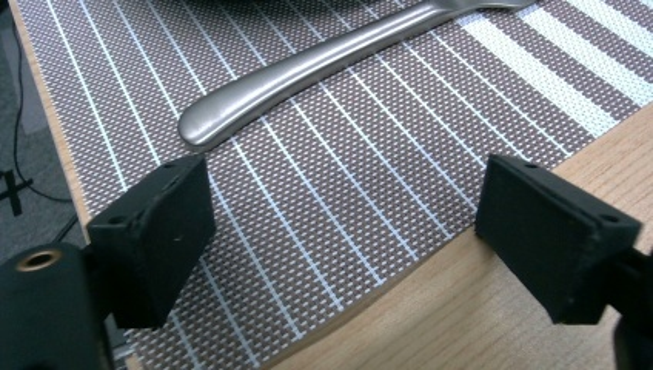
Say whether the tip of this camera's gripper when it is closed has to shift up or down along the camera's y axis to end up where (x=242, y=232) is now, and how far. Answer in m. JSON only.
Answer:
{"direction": "down", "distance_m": 0.019}

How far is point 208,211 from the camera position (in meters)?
0.088

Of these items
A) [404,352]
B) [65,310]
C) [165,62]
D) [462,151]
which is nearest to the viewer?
[65,310]

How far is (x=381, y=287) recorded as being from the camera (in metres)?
0.093

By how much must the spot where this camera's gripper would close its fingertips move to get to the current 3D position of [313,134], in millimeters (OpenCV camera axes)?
(-9, -13, 7)

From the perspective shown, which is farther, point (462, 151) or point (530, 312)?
point (462, 151)

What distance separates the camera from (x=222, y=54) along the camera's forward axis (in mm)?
133

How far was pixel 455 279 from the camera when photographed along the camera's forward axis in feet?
0.307

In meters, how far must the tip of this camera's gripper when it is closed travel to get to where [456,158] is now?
0.038

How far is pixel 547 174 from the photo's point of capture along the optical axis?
0.243 feet

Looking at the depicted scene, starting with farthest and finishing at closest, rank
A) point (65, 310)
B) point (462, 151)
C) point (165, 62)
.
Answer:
point (165, 62)
point (462, 151)
point (65, 310)

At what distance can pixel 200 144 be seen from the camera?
0.366 ft

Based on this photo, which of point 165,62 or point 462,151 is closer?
point 462,151

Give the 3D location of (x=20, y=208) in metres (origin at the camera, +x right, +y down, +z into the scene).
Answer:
(-0.766, 0.059, 0.831)

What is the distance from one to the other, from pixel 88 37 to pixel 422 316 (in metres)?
0.168

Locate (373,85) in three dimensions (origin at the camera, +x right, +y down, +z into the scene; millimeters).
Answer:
(17, -37, 123)

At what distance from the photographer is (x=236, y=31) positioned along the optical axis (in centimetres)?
13.8

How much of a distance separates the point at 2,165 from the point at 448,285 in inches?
47.22

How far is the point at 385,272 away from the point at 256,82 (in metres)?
0.077

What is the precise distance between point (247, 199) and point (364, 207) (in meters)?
0.037

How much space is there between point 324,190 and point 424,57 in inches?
2.63

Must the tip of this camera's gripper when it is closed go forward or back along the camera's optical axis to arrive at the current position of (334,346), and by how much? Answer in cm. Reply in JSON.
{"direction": "back", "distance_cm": 2.0}

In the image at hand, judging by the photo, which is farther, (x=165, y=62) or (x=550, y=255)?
(x=165, y=62)

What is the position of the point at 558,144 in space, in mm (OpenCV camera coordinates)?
(77, -14, 110)

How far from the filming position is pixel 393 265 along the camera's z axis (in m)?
0.095

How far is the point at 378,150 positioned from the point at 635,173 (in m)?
0.081

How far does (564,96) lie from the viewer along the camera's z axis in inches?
4.63
